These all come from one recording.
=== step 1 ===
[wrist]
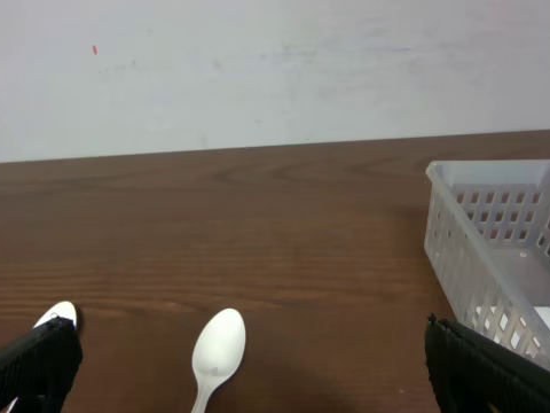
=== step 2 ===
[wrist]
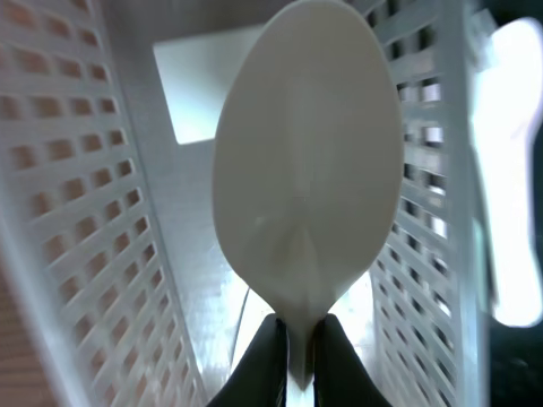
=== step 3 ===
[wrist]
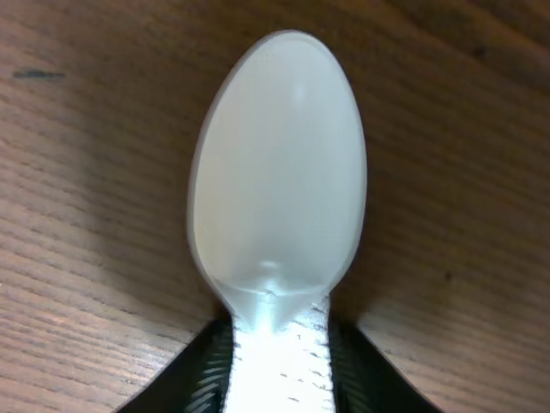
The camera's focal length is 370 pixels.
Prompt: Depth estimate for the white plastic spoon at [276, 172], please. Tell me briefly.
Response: Roughly 7.6 cm from the viewpoint.

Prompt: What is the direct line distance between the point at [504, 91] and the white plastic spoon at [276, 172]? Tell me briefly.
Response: Close to 5.4 cm.

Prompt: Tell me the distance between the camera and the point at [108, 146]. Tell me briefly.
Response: Around 8.3 cm.

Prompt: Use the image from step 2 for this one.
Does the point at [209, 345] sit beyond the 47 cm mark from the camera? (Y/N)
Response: N.

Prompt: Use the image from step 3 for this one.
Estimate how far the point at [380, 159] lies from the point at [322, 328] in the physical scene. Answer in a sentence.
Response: The distance is about 4.6 cm.

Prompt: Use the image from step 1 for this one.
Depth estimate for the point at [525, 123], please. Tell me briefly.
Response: 61.7 cm or so.

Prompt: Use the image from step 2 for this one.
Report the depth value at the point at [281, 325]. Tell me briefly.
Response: Around 8.4 cm.

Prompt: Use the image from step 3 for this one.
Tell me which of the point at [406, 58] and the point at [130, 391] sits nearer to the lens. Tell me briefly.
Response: The point at [406, 58], by the look of it.

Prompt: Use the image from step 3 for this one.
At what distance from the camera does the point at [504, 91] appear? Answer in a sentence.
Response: Its depth is about 8.1 cm.

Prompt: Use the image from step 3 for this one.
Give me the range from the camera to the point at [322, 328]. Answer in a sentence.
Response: The camera is 9.8 cm from the point at [322, 328].

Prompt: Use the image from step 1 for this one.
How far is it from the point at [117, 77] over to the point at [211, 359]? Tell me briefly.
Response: Around 43.7 cm.

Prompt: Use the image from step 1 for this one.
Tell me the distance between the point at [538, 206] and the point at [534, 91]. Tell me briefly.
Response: 32.7 cm

